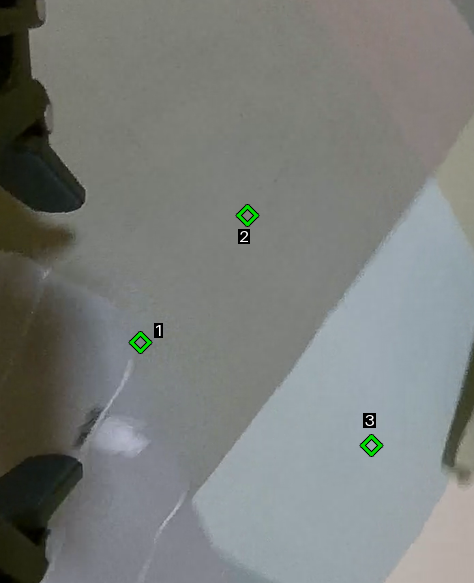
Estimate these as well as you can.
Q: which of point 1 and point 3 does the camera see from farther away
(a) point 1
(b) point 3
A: b
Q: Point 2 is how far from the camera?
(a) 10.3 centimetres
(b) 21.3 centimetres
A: b
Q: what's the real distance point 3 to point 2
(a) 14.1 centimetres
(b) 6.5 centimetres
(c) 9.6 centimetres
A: a
